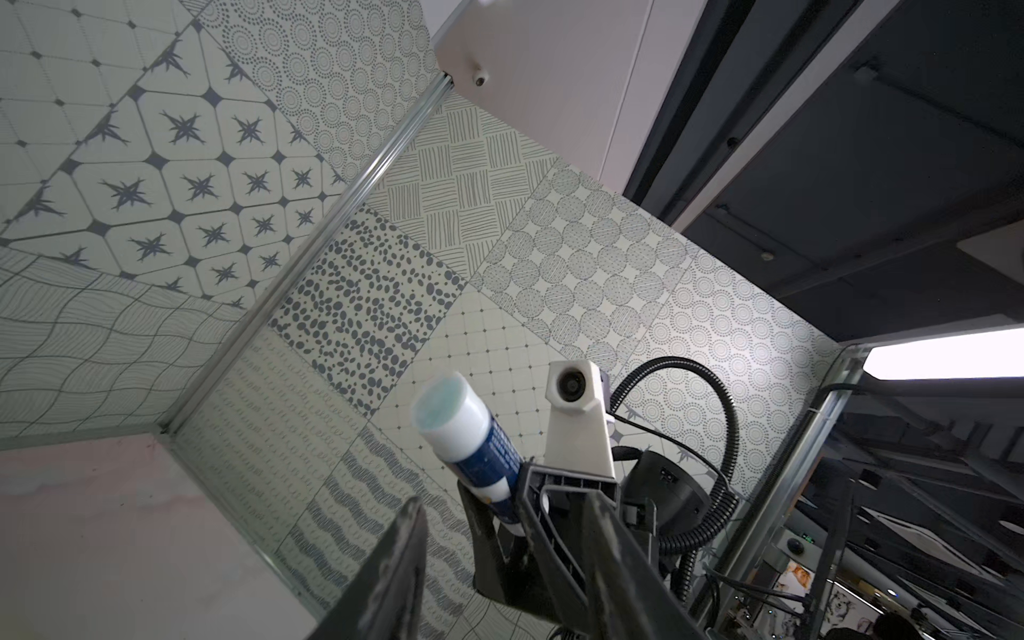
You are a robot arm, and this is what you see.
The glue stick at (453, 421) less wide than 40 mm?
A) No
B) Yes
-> B
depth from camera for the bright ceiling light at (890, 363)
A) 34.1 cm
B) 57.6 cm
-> B
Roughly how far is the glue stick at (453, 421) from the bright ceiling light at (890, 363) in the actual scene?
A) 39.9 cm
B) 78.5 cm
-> B
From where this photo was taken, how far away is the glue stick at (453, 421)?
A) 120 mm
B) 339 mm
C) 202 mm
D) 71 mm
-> A
